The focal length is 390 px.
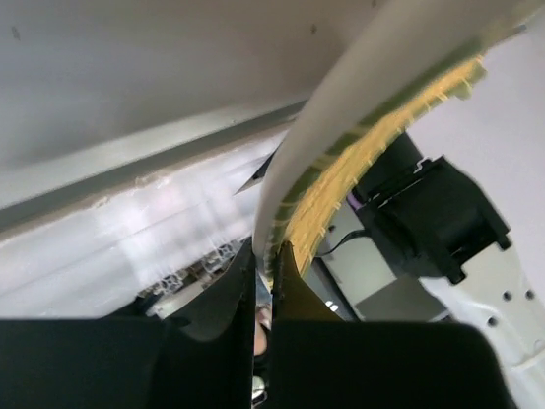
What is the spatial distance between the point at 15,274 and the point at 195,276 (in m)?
0.632

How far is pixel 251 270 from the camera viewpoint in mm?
110

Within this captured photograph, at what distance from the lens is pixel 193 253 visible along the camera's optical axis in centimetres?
59.5

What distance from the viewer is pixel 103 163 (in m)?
0.165

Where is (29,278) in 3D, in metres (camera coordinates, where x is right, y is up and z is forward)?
(-0.146, -0.044, 0.235)

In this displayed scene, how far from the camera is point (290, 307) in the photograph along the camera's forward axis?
8.3cm

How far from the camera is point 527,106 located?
0.489 m

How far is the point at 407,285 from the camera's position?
896mm

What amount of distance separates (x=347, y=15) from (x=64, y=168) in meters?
0.133

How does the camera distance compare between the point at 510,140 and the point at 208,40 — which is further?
the point at 510,140

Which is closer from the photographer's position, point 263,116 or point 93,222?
point 93,222

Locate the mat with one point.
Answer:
(362, 158)

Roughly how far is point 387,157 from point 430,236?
7.1 centimetres

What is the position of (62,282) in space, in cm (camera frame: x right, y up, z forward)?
(-16.1, -6.0, 29.9)

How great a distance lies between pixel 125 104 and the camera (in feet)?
0.440

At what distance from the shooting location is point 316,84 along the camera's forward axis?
22.5cm

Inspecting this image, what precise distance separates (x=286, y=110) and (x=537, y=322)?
241 millimetres

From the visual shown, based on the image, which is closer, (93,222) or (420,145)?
(93,222)
